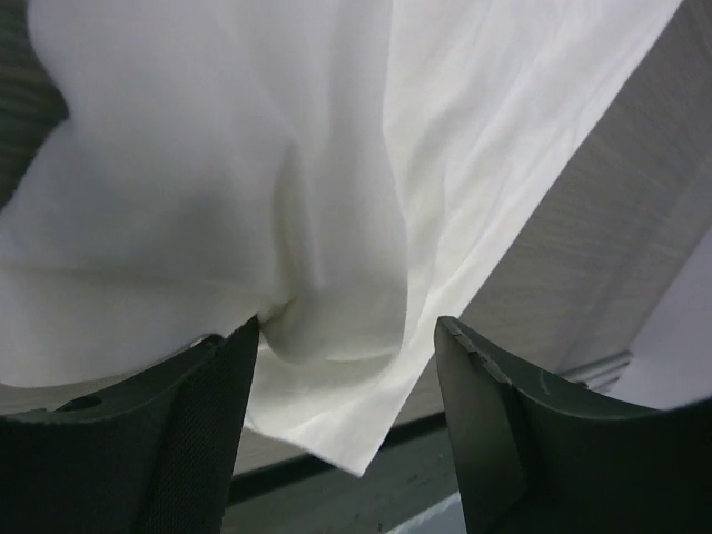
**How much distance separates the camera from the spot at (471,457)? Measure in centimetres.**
The camera is separated from the spot at (471,457) by 10.6 centimetres.

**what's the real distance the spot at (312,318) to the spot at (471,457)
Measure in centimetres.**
A straight line from the spot at (312,318) to the spot at (471,457) would be 6.7 centimetres long.

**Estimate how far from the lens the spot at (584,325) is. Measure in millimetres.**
The depth of the spot at (584,325) is 401 millimetres.

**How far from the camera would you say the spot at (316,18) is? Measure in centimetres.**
The distance between the lens and the spot at (316,18) is 10.8 centimetres.

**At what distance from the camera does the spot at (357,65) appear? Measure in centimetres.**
Seen from the camera, the spot at (357,65) lies at a depth of 12.1 centimetres.

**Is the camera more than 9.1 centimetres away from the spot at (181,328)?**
Yes.

